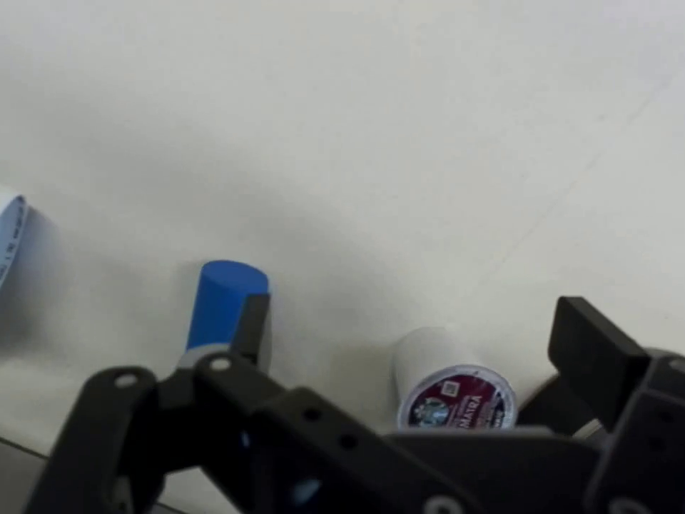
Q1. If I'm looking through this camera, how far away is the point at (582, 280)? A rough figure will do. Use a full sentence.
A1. The point at (582, 280) appears at a camera distance of 26cm.

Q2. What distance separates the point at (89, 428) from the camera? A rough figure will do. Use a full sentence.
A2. The camera sees the point at (89, 428) at a depth of 9cm.

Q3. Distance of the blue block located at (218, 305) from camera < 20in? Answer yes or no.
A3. yes

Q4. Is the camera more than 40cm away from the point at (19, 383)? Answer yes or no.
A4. no

